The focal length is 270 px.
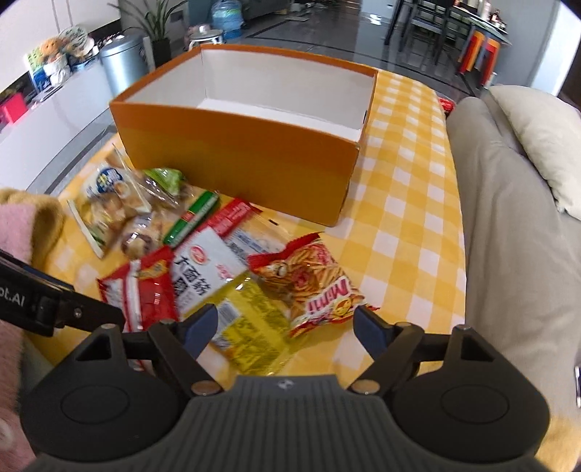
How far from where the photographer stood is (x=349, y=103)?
0.359 meters

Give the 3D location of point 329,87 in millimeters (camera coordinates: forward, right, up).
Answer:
(350, 61, 233)

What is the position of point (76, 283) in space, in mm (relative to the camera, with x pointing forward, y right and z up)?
(233, -234, -42)

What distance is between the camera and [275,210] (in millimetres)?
298

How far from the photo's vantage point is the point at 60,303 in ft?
0.238

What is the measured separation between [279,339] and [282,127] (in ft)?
0.568

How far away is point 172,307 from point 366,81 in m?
0.367

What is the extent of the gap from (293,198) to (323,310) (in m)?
0.122

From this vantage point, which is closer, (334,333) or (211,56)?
(334,333)

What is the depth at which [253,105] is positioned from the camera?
0.416 meters

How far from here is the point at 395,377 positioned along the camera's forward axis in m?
0.060

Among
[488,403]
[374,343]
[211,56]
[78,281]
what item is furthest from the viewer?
[211,56]

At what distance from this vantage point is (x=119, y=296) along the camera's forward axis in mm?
197

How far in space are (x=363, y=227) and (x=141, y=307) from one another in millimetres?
234

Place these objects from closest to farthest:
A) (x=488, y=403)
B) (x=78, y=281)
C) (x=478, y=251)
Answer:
(x=488, y=403)
(x=78, y=281)
(x=478, y=251)

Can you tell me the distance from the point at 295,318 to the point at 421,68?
2.522m

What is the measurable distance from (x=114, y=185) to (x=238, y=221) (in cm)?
14.5

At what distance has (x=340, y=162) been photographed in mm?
217

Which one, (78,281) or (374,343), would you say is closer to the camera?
(374,343)

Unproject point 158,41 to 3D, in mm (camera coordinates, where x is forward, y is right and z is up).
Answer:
(1281, -863, 1366)

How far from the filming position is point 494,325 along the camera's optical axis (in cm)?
31.1

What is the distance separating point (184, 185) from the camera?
281 millimetres

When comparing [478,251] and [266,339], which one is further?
[478,251]
